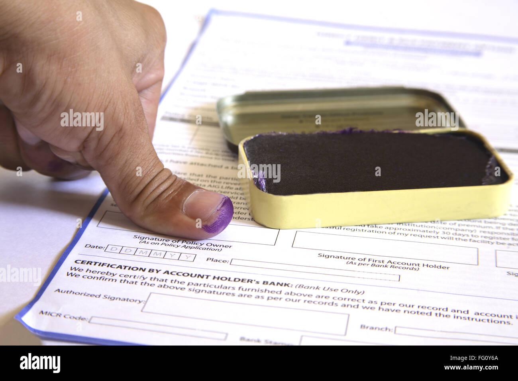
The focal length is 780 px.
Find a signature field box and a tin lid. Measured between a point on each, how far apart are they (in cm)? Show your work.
Signature field box: at (248, 314), depth ~ 24.4 cm
Tin lid: at (334, 112), depth ~ 35.8 cm
Difference across the image ~ 8.4 cm
Depth difference = 35.8 - 24.4 = 11.4 cm
Straight-line distance = sqrt(difference across the image**2 + depth difference**2) = sqrt(8.4**2 + 11.4**2) = 14.2 cm
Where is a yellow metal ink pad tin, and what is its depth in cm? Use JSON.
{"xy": [367, 148], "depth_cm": 29.5}
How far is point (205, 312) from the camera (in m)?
0.244
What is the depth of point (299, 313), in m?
0.244
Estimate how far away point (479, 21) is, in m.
0.463
